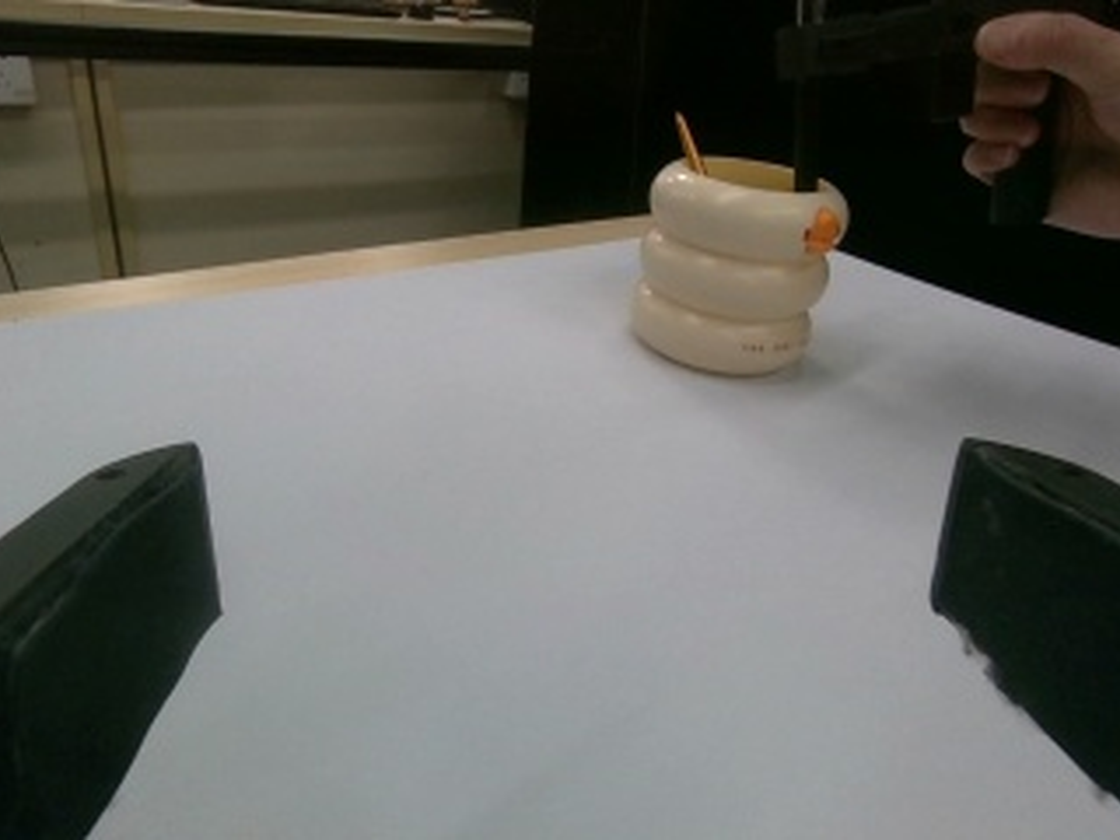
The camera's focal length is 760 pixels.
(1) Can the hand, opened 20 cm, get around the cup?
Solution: Yes.
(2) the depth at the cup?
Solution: 36.9 cm.
